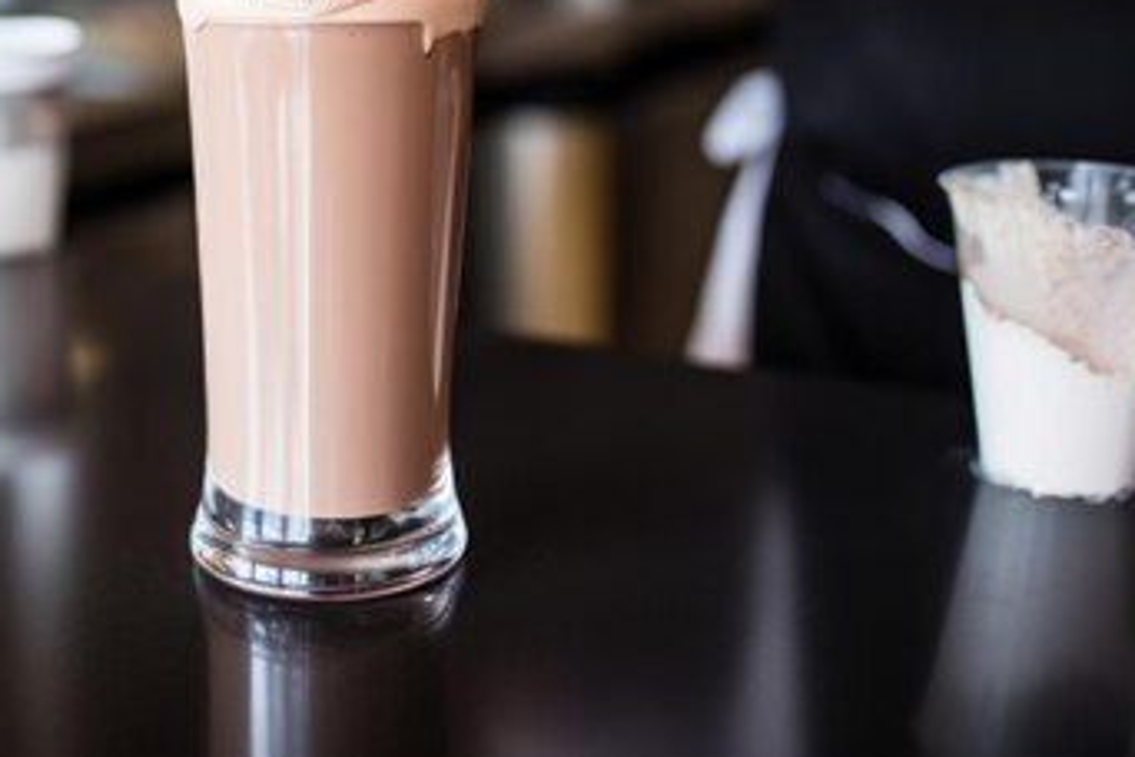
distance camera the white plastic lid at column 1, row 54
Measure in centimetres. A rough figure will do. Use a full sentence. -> The distance from the camera to the white plastic lid at column 1, row 54 is 126 cm.
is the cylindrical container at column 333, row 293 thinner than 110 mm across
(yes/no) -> yes
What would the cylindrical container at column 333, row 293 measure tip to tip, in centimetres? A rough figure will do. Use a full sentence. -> From one end to the other, the cylindrical container at column 333, row 293 is roughly 16 cm.
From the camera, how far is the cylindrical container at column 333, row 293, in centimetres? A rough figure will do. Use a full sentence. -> The cylindrical container at column 333, row 293 is at a depth of 86 cm.
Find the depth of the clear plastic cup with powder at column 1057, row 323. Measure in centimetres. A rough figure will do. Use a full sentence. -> The camera is separated from the clear plastic cup with powder at column 1057, row 323 by 94 cm.
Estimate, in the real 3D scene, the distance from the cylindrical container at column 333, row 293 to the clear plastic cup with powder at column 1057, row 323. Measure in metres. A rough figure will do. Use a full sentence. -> The straight-line distance between the cylindrical container at column 333, row 293 and the clear plastic cup with powder at column 1057, row 323 is 0.24 m.
